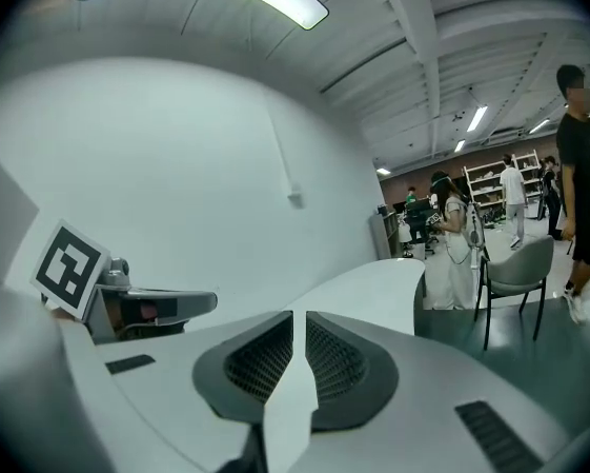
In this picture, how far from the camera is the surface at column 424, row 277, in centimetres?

The depth of the surface at column 424, row 277 is 172.6 cm.

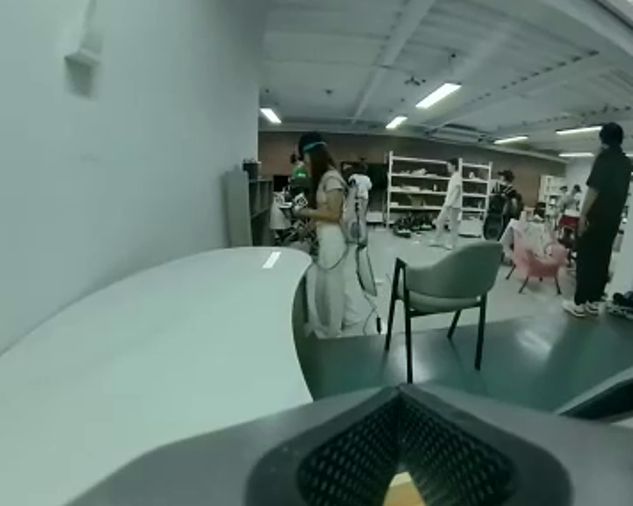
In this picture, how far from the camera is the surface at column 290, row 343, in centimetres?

The depth of the surface at column 290, row 343 is 42.5 cm.

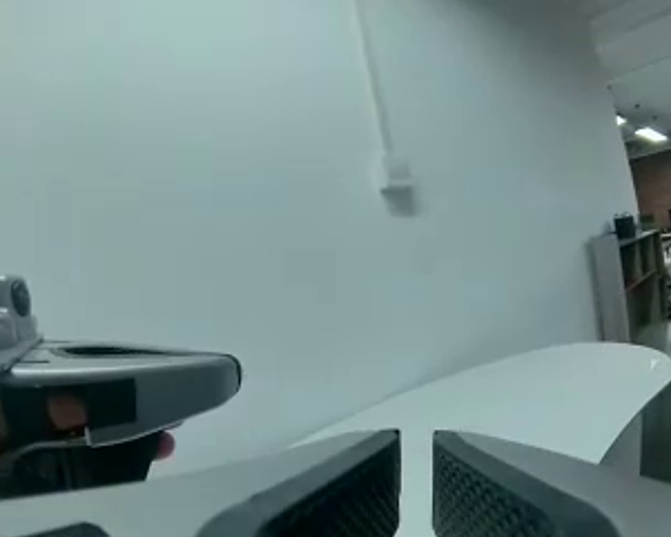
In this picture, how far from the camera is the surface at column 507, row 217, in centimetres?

The depth of the surface at column 507, row 217 is 106.9 cm.

